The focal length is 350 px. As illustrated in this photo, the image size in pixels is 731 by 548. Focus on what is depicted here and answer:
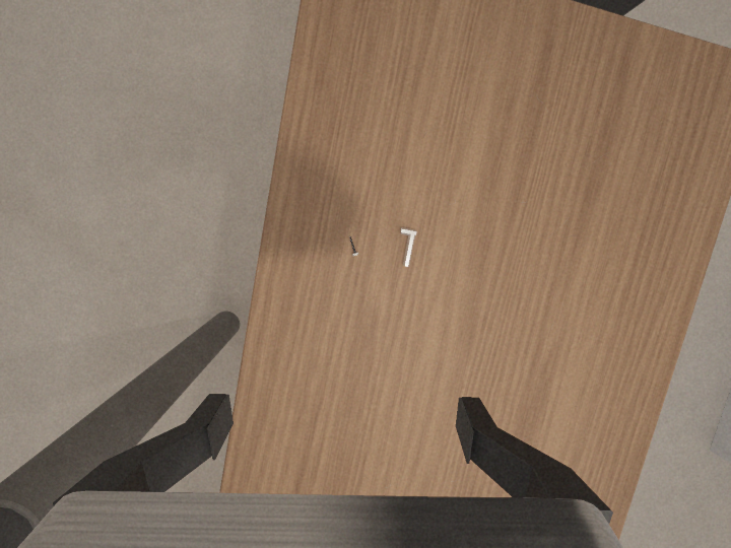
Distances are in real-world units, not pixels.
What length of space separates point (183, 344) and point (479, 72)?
2.757ft

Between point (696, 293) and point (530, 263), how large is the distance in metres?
0.22

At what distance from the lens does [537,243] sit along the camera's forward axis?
40.8 centimetres

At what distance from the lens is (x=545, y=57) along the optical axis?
379mm

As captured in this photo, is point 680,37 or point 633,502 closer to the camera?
point 680,37

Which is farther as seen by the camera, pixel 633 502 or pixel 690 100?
pixel 633 502

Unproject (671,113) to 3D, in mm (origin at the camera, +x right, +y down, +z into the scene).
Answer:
(349, -184, 400)

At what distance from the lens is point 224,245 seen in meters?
1.15

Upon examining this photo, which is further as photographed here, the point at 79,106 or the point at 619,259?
the point at 79,106

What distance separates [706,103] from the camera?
0.40 metres

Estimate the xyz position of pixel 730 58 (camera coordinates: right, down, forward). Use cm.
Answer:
(41.4, -24.5, 39.7)

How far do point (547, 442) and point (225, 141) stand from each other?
113.9 cm

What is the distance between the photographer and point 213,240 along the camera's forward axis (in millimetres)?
1149

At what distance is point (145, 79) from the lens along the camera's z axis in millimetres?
1065

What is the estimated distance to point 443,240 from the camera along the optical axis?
397mm

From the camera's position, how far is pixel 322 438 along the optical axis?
0.42 m

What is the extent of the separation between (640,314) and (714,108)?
250 mm
